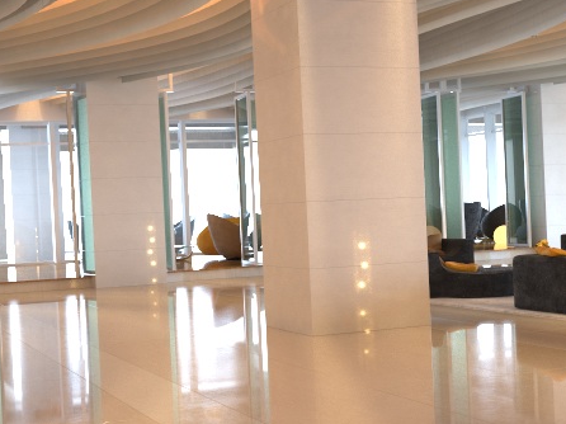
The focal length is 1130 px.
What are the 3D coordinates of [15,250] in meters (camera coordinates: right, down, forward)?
(-6.18, 0.90, 26.44)

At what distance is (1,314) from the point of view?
1484 cm

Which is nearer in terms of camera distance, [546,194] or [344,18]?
[344,18]

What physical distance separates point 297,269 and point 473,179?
66.9ft

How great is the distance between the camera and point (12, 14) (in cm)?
1338

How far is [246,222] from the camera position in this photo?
21.3 m

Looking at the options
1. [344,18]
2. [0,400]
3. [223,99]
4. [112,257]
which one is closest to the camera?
[0,400]

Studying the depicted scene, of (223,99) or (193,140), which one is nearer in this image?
(223,99)

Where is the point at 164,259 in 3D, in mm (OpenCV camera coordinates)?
(-2067, 835, 19797)

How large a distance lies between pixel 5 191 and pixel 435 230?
10259 millimetres

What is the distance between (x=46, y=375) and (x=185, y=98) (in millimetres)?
15341

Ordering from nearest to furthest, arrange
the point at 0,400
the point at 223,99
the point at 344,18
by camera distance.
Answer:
the point at 0,400, the point at 344,18, the point at 223,99

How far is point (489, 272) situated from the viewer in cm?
1360

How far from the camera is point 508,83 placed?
22951 mm

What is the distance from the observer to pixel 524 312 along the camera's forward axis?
1149cm

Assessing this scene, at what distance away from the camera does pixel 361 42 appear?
1065 cm

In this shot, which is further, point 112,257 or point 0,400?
point 112,257

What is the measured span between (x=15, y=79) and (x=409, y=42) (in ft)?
35.6

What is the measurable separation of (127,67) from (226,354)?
10024 mm

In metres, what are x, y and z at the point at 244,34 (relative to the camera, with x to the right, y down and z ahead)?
(-0.53, -2.44, 15.59)

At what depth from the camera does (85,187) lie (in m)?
19.8

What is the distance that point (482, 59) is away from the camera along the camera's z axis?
1977cm

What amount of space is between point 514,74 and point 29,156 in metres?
11.5
